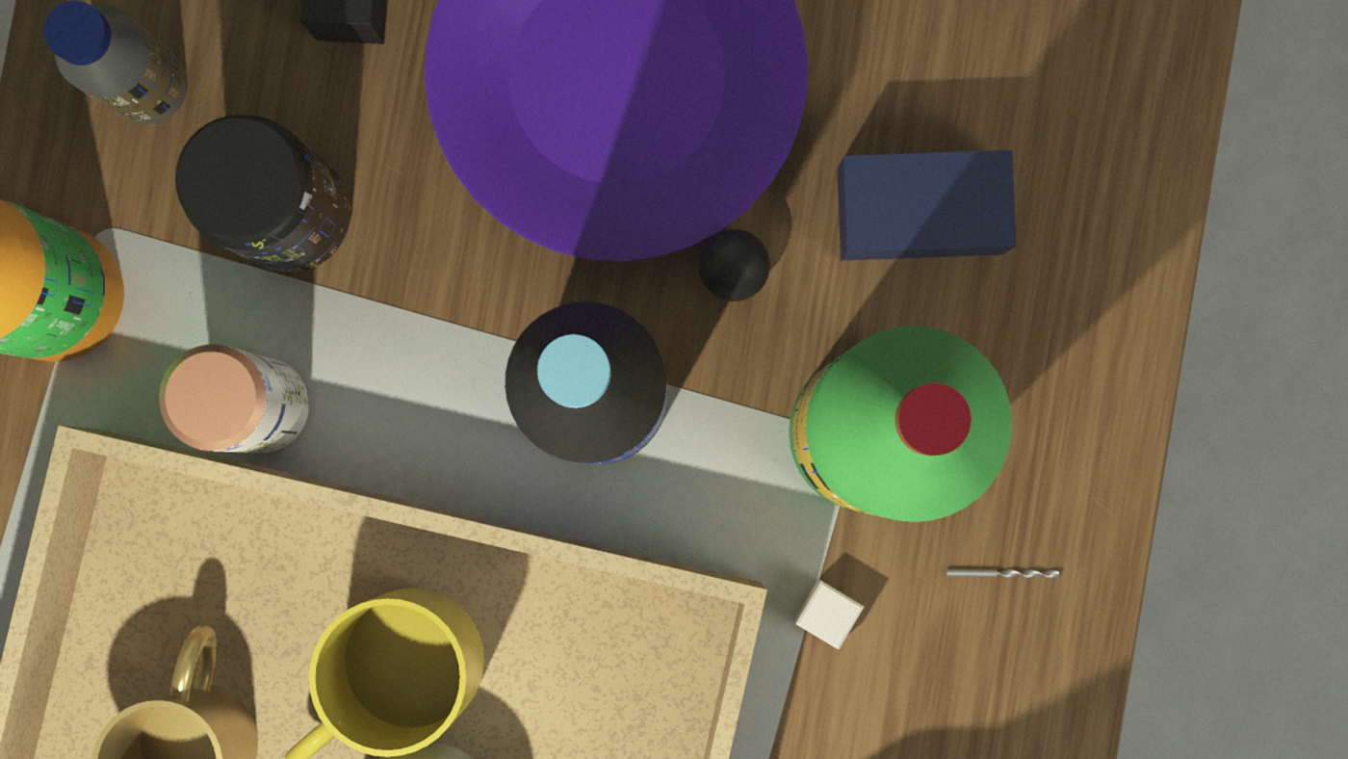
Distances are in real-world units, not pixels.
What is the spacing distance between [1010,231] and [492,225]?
287 millimetres

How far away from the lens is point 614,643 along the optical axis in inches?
46.57

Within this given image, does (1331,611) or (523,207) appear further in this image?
(1331,611)

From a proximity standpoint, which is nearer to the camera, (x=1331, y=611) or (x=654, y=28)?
(x=654, y=28)

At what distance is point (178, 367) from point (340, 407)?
0.15m

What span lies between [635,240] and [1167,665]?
113.0cm

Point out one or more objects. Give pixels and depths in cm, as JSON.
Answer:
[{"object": "ball", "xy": [734, 265], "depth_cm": 115.6}]

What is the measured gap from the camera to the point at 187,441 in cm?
106.0

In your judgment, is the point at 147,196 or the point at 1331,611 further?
the point at 1331,611

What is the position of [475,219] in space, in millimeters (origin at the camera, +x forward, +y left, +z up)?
(1197, 111, 90)

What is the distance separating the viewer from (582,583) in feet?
3.89

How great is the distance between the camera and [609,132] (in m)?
1.20

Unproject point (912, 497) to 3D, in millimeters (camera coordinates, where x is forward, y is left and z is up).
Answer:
(936, -104, -52)

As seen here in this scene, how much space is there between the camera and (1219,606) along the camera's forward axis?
212.1cm

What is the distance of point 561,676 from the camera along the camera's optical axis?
3.878ft

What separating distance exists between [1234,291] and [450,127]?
3.860 ft

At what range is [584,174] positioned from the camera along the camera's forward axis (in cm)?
119.4

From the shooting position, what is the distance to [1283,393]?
83.84 inches
